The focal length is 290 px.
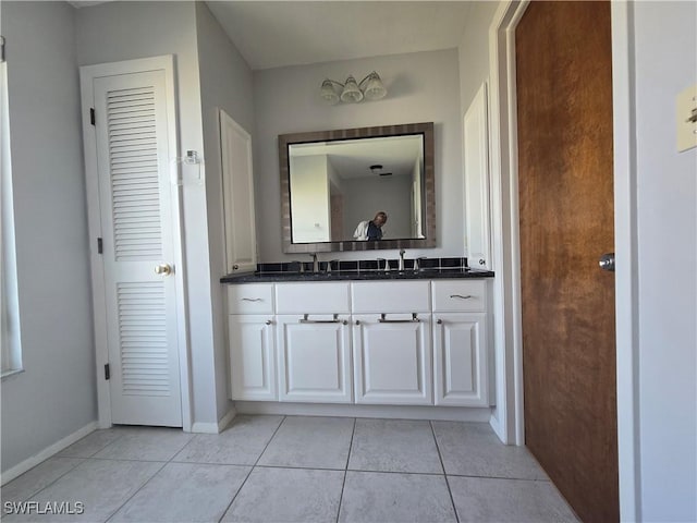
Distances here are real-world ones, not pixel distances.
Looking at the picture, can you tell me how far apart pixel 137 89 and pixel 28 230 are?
3.11 ft

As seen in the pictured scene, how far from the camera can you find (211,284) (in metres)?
1.66

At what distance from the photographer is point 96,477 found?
132cm

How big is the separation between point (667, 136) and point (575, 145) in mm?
483

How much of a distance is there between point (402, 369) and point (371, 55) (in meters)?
2.22

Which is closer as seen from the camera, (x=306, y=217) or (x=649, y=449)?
(x=649, y=449)

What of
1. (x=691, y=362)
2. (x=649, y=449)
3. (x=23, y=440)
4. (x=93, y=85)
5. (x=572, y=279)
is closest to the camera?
(x=691, y=362)

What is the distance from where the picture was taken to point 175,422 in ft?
5.51

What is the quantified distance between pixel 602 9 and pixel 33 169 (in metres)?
2.46

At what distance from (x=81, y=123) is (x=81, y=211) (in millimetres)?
527

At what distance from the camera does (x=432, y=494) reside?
1180 millimetres

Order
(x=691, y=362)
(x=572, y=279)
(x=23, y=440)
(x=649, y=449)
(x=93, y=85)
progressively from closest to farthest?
(x=691, y=362)
(x=649, y=449)
(x=572, y=279)
(x=23, y=440)
(x=93, y=85)

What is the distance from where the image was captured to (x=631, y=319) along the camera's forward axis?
25.5 inches

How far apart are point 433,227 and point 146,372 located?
210 centimetres

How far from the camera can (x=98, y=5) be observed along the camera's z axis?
166 centimetres

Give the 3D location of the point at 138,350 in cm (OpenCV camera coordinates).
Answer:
(-125, 53, 171)

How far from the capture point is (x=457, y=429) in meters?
1.62

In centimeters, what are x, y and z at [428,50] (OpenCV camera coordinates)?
(59, -154, 209)

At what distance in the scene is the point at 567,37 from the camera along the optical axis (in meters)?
1.00

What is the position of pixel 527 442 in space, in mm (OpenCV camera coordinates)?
(893, 904, 1424)

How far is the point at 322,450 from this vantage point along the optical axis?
1469mm

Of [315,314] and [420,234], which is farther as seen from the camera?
[420,234]
